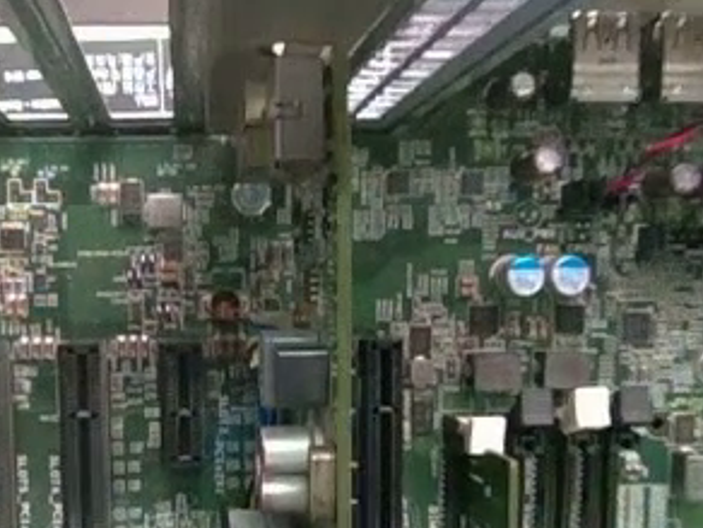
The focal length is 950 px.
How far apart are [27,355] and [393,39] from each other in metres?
0.104

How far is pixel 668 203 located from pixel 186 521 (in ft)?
0.404

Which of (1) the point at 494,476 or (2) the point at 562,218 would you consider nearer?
(1) the point at 494,476

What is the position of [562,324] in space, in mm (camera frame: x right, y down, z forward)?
(45, 13, 211)

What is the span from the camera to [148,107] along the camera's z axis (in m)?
0.175

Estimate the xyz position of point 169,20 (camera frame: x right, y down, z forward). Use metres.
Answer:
(-0.024, -0.031, 0.124)

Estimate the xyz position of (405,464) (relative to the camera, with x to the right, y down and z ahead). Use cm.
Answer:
(1.2, 4.3, 20.4)

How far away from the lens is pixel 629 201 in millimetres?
210

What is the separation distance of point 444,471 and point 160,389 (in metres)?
0.063

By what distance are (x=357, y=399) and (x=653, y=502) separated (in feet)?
0.233

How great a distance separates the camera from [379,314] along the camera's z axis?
204 millimetres

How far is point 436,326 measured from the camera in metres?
0.206

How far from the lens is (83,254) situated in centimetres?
19.3

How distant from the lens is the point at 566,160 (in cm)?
21.1

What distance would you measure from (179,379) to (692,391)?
11.1 centimetres

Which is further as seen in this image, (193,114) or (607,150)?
(607,150)

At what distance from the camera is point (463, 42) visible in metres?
0.133

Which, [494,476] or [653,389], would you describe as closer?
[494,476]

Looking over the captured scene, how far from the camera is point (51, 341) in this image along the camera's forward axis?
19.1cm

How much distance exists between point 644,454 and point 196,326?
4.00 inches

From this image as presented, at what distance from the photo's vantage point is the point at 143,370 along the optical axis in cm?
19.5
